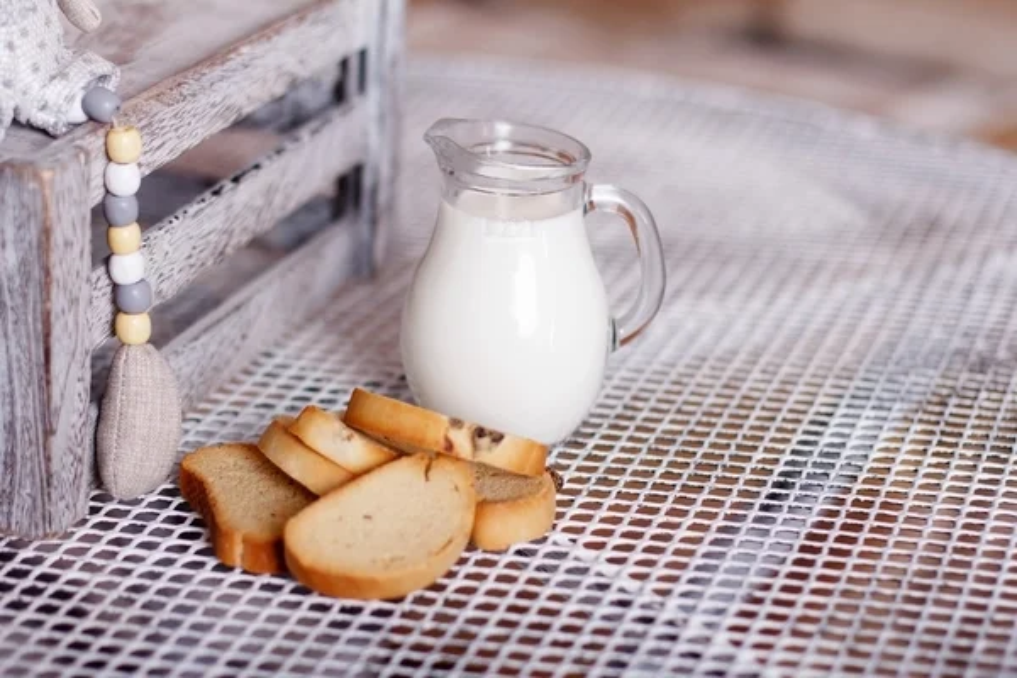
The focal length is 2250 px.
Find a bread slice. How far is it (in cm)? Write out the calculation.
Position in the image: (441, 434)
Edges: (346, 407), (544, 463)
Apparent span = sqrt((544 - 346)**2 + (463 - 407)**2) = 206 px
True span ~ 8.2 cm
Depth = focal length * true span / apparent span = 2250 * 8.2 / 206 = 89.6 cm
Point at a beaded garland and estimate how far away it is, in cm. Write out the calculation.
Position in the image: (134, 361)
Edges: (111, 90), (141, 494)
Apparent span = sqrt((141 - 111)**2 + (494 - 90)**2) = 405 px
True span ~ 16.1 cm
Depth = focal length * true span / apparent span = 2250 * 16.1 / 405 = 89.4 cm
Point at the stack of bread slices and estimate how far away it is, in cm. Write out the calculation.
Position in the image: (370, 497)
Edges: (190, 504), (560, 487)
Apparent span = sqrt((560 - 190)**2 + (504 - 487)**2) = 370 px
True span ~ 14.5 cm
Depth = focal length * true span / apparent span = 2250 * 14.5 / 370 = 88.2 cm
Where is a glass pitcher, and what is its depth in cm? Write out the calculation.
Position in the image: (519, 282)
Edges: (516, 434), (526, 126)
Apparent span = sqrt((526 - 516)**2 + (434 - 126)**2) = 308 px
True span ~ 12.9 cm
Depth = focal length * true span / apparent span = 2250 * 12.9 / 308 = 94.2 cm
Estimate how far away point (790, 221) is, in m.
1.265
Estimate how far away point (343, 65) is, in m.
1.122
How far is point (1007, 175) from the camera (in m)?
1.336
